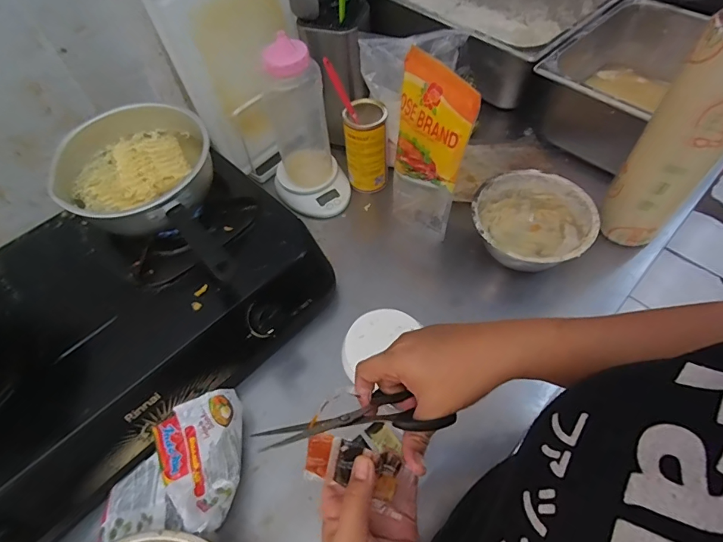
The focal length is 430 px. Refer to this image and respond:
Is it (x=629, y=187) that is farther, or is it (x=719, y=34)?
(x=629, y=187)

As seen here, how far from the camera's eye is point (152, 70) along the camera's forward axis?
29.06 inches

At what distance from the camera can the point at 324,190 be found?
2.402ft

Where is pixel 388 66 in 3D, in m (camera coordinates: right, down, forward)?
(0.041, -0.317, 0.659)

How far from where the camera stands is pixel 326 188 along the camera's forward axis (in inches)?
28.93

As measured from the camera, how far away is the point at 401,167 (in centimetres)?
63.7

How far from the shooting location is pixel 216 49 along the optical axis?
2.053ft

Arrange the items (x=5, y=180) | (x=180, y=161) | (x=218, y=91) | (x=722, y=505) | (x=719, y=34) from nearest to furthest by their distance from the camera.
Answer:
(x=722, y=505) → (x=719, y=34) → (x=180, y=161) → (x=218, y=91) → (x=5, y=180)

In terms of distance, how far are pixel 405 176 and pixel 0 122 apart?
65.9cm

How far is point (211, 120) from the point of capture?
26.24 inches

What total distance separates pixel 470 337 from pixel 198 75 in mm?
555

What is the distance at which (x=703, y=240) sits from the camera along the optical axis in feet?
5.230

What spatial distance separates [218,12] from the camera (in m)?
0.607

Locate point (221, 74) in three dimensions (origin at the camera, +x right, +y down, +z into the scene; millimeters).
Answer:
(-212, -299, 647)

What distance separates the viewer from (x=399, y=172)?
0.643 meters

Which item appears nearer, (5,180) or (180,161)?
(180,161)

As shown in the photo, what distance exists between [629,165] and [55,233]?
79.6 centimetres

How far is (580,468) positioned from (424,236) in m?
0.522

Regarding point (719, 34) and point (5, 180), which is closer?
point (719, 34)

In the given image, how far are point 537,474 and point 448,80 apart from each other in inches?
17.30

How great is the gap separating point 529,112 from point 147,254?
0.717 meters

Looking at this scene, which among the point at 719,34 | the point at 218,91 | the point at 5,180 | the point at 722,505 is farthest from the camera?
the point at 5,180

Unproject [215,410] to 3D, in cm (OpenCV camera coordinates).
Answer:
(-16.9, 16.1, 49.3)
